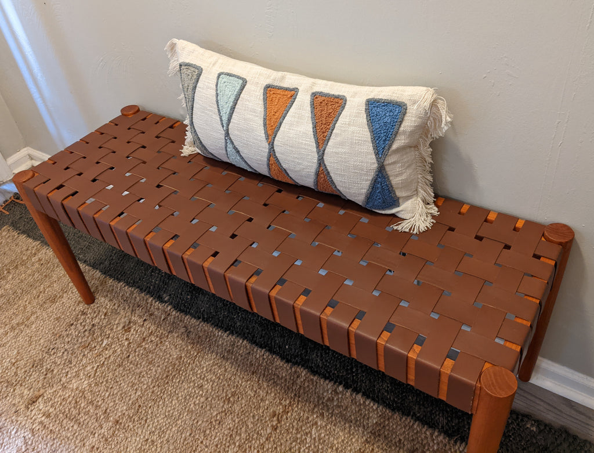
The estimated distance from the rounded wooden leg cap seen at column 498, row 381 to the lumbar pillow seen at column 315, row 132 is 1.9 feet.
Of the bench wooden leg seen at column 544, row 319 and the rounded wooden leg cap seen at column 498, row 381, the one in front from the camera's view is the rounded wooden leg cap.
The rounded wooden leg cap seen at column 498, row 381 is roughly 0.2 feet across.
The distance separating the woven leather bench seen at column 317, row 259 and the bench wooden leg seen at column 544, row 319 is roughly 1.6 feet.
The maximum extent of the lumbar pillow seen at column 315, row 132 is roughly 1.8 feet.
